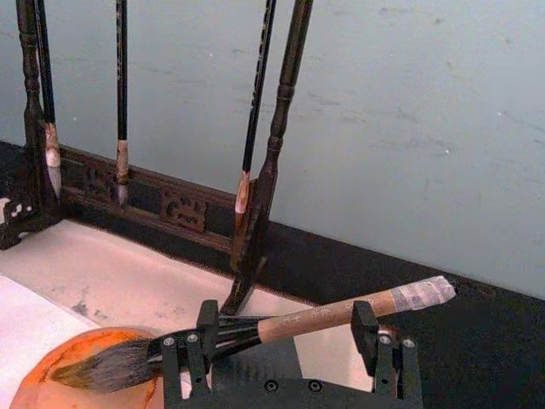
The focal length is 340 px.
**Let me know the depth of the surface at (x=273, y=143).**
about 10.5 inches

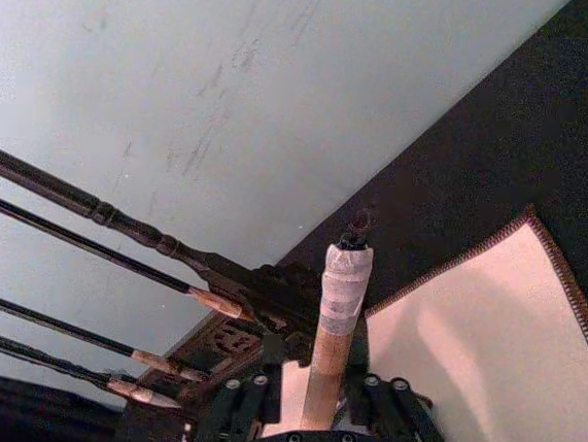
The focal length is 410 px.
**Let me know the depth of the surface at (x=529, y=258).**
about 8.5 inches

